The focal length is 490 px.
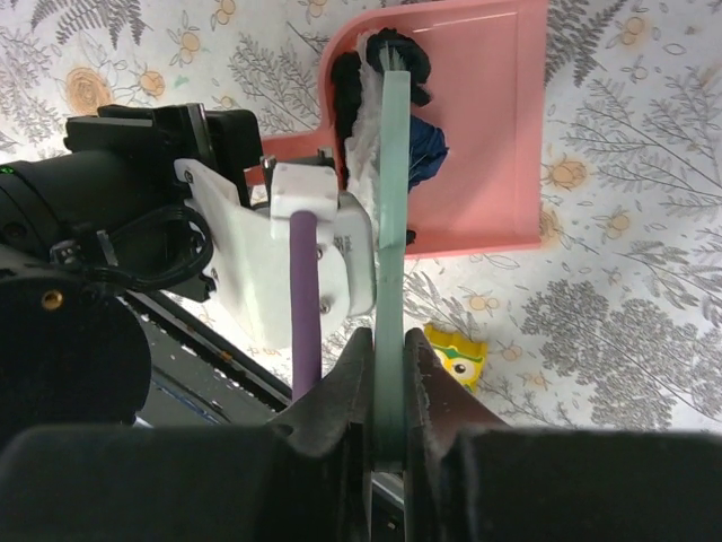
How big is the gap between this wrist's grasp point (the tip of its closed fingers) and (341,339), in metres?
0.24

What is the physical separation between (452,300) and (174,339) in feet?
0.84

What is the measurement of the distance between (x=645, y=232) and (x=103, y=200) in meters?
0.29

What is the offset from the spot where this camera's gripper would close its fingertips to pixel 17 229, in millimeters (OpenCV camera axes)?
(-118, -33, 12)

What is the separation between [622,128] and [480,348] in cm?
17.2

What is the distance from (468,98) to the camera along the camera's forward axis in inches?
11.36

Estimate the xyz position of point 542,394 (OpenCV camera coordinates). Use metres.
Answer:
(0.136, 0.093, 0.357)

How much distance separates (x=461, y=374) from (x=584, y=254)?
119mm

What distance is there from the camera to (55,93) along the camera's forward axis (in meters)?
0.38

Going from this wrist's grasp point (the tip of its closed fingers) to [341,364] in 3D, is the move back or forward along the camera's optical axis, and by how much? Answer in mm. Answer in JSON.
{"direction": "back", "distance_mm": 40}

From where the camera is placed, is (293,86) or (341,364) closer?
(341,364)

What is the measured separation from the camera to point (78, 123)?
0.685 ft

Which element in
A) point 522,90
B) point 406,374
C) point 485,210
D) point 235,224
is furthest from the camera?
point 485,210

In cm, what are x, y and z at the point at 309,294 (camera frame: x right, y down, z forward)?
(-1.3, 0.6, 12.6)

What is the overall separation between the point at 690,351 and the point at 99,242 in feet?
1.13

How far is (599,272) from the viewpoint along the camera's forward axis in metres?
0.31

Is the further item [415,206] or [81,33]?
[81,33]

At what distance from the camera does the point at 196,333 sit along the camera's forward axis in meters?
0.44

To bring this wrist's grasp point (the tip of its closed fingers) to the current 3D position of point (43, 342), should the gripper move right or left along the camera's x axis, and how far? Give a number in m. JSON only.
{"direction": "left", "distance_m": 0.074}

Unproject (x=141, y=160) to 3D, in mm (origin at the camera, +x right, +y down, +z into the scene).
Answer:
(-84, -42, 193)

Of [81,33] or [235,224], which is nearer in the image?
[235,224]

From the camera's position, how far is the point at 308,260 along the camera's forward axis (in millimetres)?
130

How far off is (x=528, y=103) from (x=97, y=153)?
8.78 inches

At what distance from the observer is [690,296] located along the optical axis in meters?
0.29

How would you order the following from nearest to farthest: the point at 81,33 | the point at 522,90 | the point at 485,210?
the point at 522,90 → the point at 485,210 → the point at 81,33

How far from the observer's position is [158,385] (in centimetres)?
47.7

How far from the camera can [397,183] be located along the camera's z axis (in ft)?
0.41
